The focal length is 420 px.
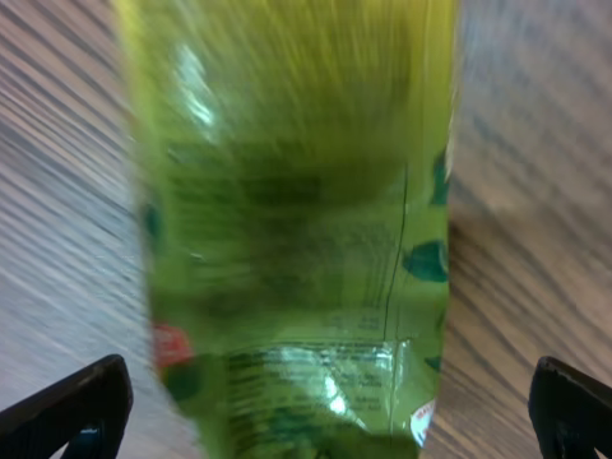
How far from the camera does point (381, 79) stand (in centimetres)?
9.7

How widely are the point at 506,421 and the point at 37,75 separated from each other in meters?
0.172

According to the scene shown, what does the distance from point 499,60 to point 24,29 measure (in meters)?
0.111

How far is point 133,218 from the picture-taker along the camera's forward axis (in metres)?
0.115

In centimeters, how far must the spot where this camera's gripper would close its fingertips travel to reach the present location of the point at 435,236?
4.7

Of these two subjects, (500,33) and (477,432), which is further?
(477,432)

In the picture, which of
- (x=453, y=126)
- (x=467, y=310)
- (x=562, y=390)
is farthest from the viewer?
(x=467, y=310)

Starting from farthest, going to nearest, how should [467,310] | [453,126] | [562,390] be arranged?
[467,310] → [453,126] → [562,390]

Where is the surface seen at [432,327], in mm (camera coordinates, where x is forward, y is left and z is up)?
(121, -38, -29)

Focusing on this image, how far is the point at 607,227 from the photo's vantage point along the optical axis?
0.109m

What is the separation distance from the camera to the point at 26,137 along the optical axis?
0.108m

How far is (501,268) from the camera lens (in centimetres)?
11.5

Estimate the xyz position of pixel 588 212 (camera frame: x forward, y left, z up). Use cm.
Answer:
(10.7, -7.7, 0.5)

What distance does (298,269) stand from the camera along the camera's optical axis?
0.375 feet

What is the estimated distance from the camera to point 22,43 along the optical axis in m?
0.100

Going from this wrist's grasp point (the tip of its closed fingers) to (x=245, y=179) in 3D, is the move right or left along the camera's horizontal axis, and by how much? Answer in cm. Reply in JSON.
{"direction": "left", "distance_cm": 2.0}

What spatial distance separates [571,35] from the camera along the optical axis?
9.1 centimetres

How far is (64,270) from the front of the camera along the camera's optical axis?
0.123 metres

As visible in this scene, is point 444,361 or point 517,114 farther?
point 444,361

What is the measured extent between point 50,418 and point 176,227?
0.168ft

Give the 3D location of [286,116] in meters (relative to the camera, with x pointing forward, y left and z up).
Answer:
(0.100, 0.005, 0.027)

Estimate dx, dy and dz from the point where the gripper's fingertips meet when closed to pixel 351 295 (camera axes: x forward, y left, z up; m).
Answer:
(0.021, -0.008, 0.016)

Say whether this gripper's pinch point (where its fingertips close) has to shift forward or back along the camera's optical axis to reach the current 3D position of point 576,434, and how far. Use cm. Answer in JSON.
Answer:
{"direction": "back", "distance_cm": 1.9}

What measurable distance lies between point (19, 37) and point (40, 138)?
0.077 feet

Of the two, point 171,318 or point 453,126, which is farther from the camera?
point 171,318

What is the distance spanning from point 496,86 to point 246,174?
0.064 meters

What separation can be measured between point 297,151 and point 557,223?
73mm
